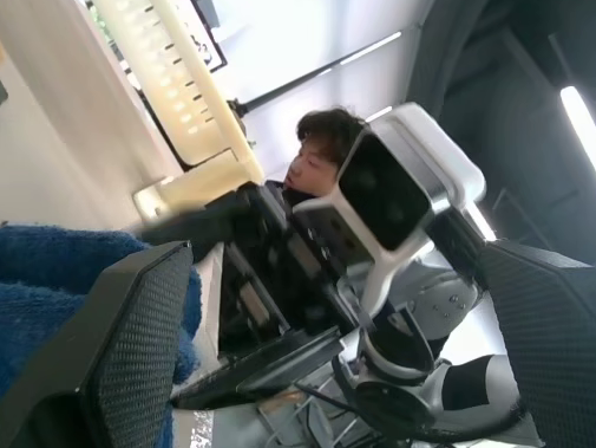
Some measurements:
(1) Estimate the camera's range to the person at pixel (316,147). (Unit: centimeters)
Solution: Roughly 101.0 cm
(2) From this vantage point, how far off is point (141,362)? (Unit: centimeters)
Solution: Roughly 7.3 cm
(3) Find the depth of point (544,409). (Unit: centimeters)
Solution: Roughly 7.7 cm
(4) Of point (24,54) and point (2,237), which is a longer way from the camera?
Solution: Point (24,54)
